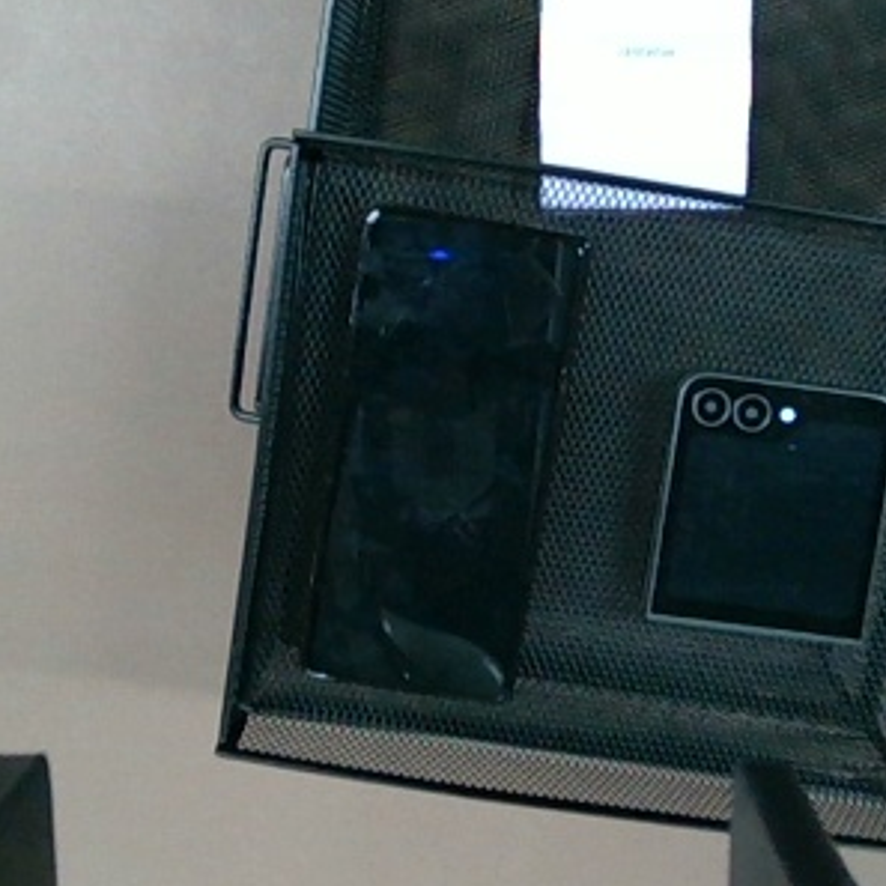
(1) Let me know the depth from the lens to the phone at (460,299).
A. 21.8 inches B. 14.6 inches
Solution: B.
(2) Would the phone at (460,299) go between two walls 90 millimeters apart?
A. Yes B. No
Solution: A.
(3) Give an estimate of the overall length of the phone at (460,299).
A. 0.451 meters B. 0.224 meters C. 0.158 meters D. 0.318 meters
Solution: C.
